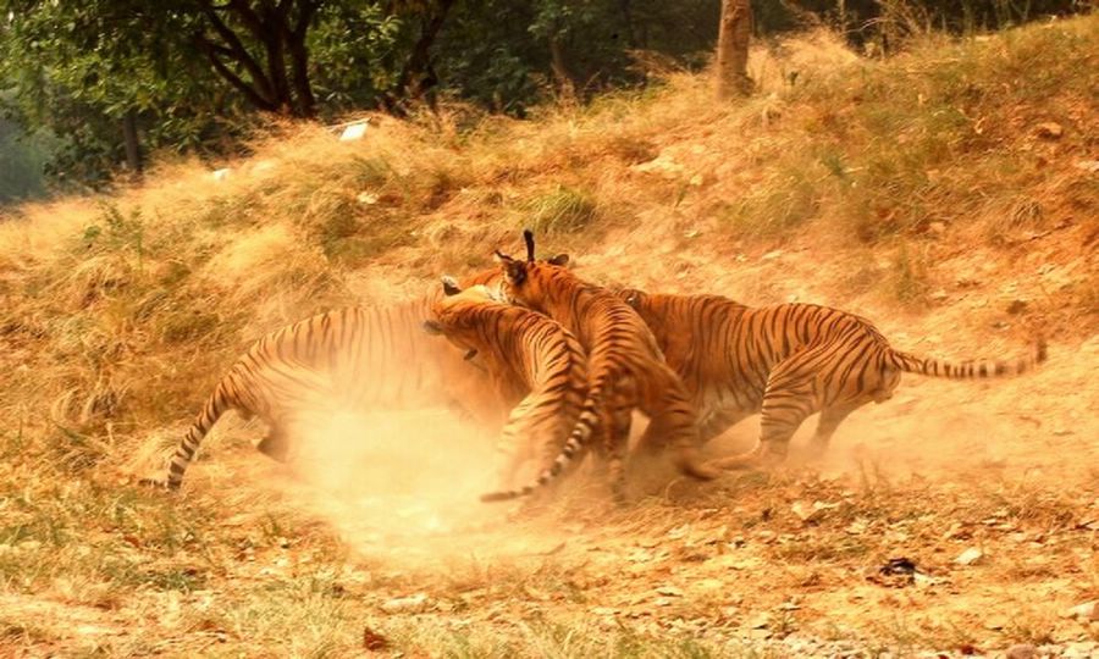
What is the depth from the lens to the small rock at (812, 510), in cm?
1313.3
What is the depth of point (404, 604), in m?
11.742
